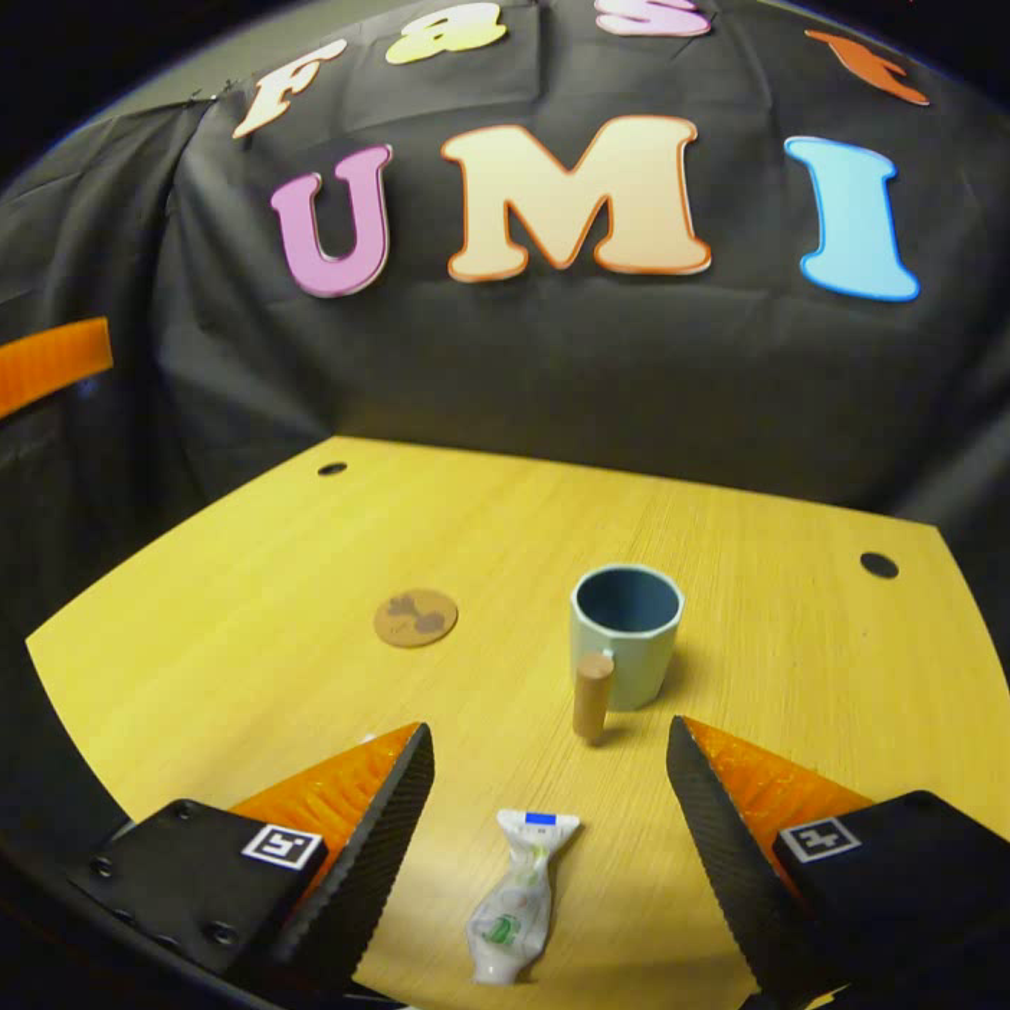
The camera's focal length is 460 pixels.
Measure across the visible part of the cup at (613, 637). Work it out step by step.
Real size ~ 6.8 cm
Edges: (571, 637), (675, 637)
Size in pixels = 675 - 571 = 104 px
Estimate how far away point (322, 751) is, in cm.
28.3
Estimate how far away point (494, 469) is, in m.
0.732
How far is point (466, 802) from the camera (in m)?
0.256
